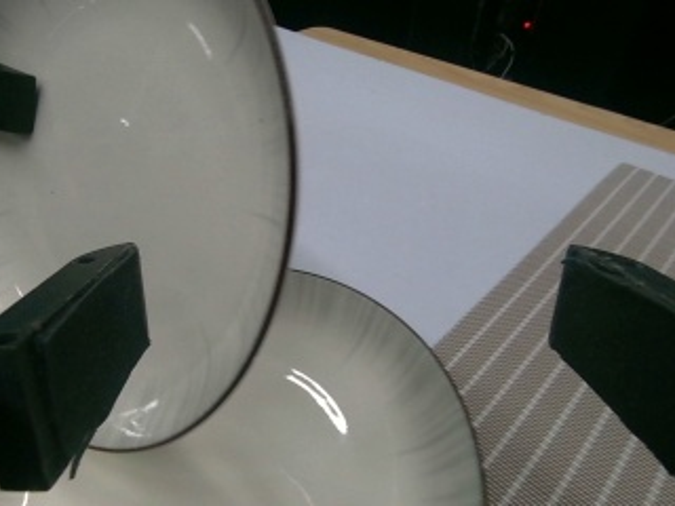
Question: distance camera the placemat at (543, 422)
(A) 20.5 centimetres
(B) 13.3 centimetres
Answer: A

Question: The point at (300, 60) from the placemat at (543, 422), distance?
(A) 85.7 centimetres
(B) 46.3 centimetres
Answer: B

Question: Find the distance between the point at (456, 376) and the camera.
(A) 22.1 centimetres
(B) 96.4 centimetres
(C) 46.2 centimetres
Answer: A

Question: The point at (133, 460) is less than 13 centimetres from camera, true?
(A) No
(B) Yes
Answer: A

